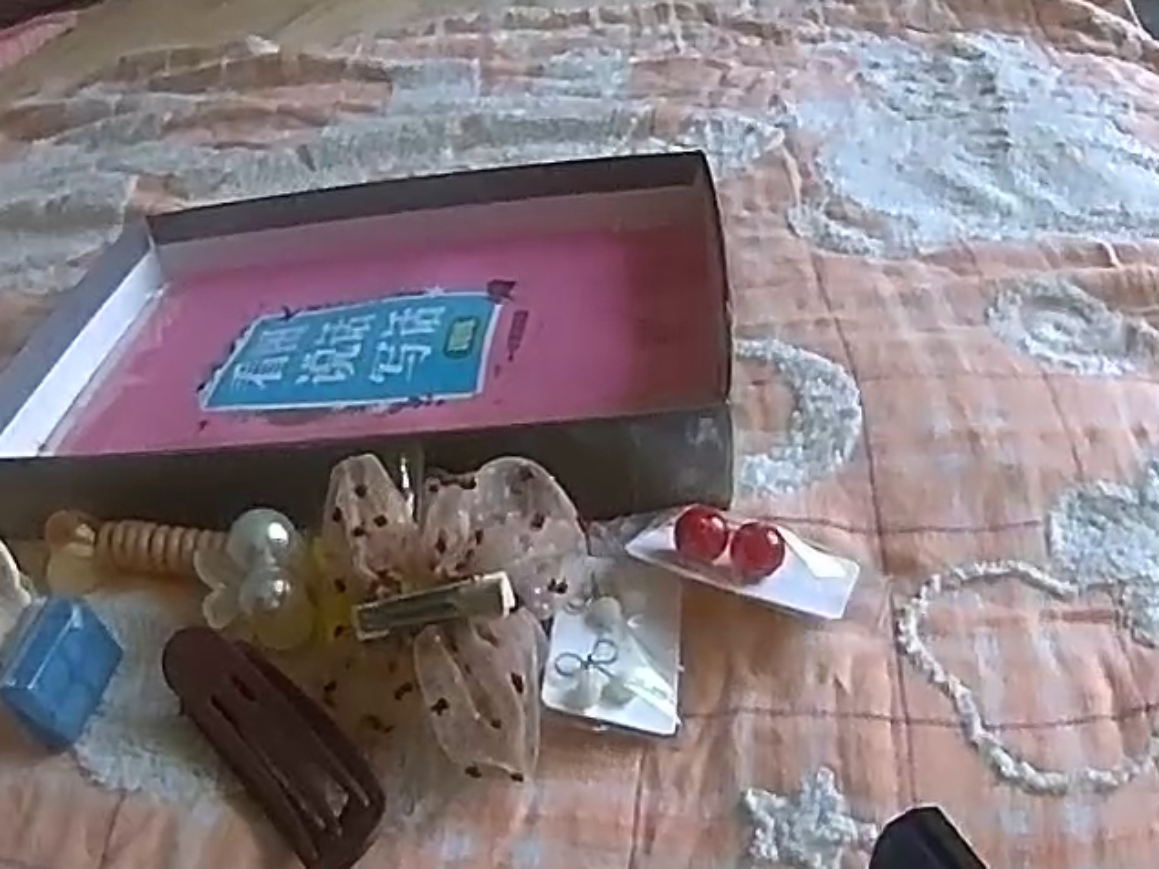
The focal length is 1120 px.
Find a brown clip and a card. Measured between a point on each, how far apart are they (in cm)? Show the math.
Brown clip: pixel (271, 745), depth ≈ 32.2 cm
Card: pixel (725, 554), depth ≈ 32.9 cm
Difference across the image ≈ 14.6 cm
Depth difference = 32.9 − 32.2 = 0.7 cm
Straight-line distance = √(difference across the image² + depth difference²) = √(14.6² + 0.7²) = 14.6 cm
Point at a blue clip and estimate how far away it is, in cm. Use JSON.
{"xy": [57, 672], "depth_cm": 34.4}
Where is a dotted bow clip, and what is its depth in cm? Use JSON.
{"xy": [453, 588], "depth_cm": 30.5}
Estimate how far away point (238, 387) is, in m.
0.484
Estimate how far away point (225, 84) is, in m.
0.867
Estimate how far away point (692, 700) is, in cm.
31.6
